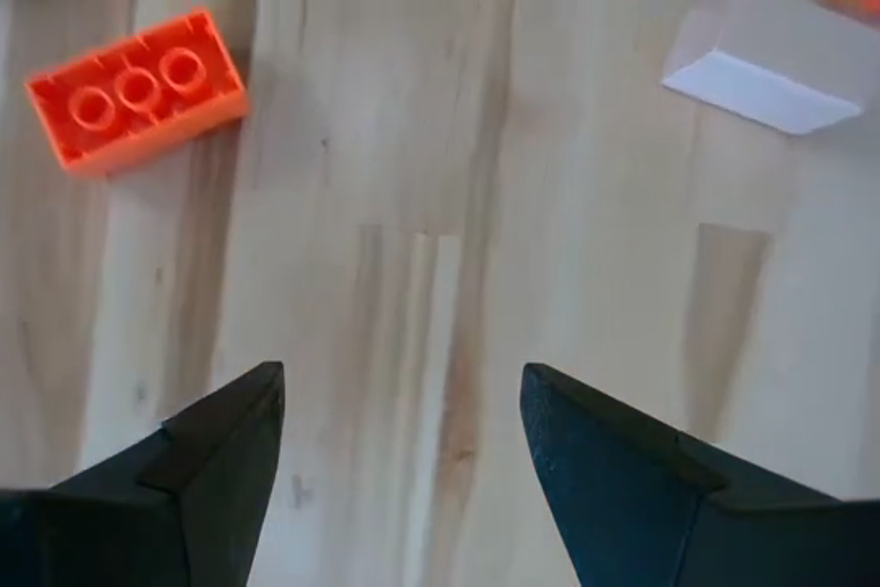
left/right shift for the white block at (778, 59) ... 131mm right
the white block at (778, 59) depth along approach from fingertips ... 100mm
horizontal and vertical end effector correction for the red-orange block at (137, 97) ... 86mm left / 59mm up
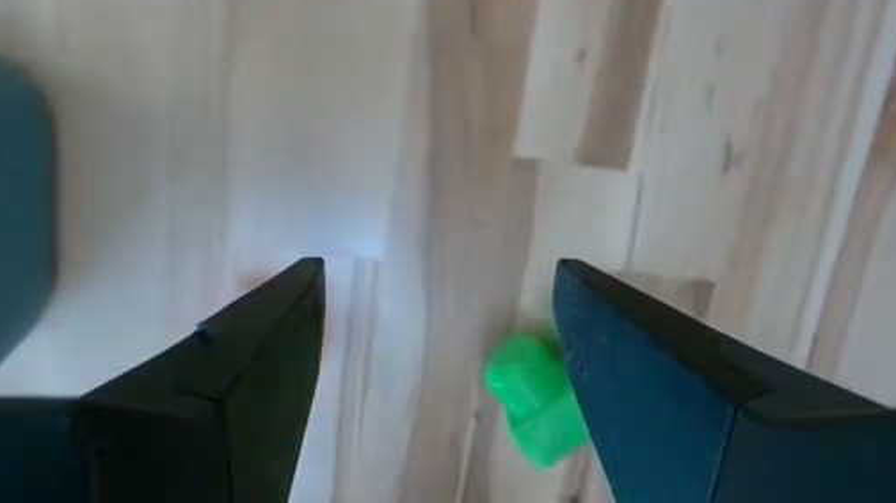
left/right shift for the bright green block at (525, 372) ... 38mm right
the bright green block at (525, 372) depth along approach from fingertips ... 82mm
